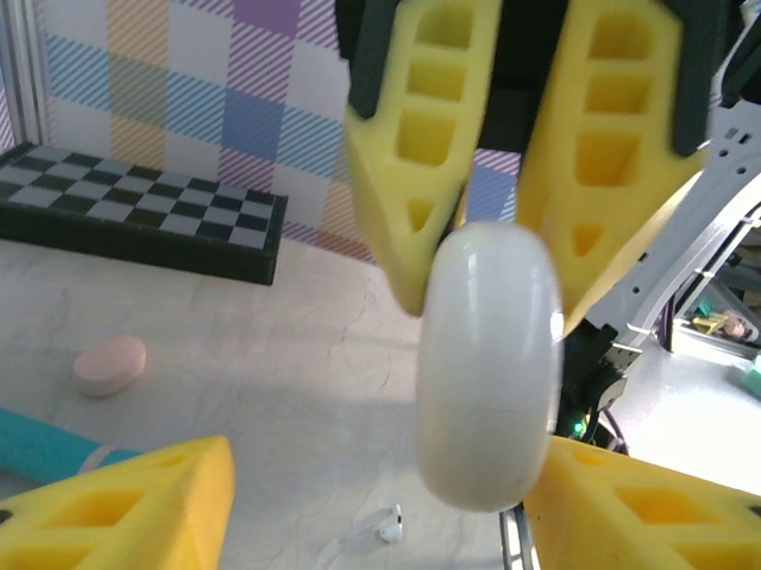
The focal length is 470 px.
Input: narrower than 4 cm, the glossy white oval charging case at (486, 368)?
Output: yep
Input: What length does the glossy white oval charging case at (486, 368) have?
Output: It comes to about 4.4 cm.
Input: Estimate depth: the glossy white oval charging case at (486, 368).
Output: The glossy white oval charging case at (486, 368) sits about 6.2 cm away.
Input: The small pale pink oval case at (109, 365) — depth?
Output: The depth is 38.5 cm.
